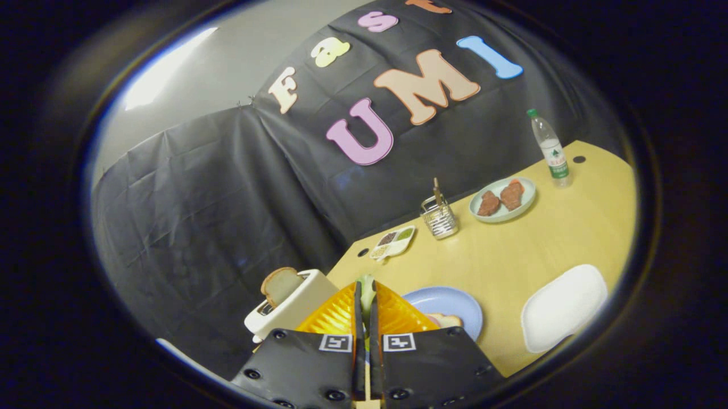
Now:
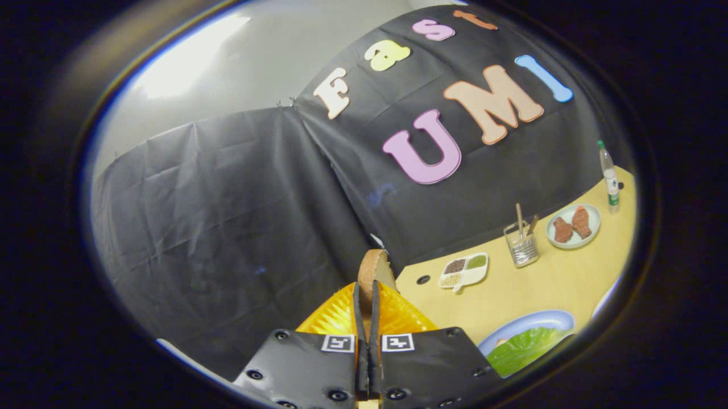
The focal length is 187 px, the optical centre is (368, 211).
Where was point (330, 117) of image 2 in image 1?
[282, 112]
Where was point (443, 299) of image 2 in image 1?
[372, 269]
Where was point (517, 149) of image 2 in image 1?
[450, 127]
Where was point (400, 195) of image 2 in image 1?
[343, 177]
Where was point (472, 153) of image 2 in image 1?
[404, 133]
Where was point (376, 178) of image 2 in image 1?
[323, 163]
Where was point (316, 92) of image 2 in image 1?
[270, 90]
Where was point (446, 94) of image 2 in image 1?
[376, 83]
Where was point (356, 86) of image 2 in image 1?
[302, 83]
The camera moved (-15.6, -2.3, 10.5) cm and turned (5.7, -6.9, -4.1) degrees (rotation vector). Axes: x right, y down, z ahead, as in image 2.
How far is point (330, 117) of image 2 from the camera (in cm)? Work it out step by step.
Match in image 1: (282, 112)
Lens distortion: too large to triangulate
Depth by eye ~ 98.2 cm
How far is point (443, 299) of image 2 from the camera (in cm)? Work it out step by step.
Match in image 1: (372, 269)
Lens distortion: too large to triangulate
Depth by eye ~ 46.3 cm
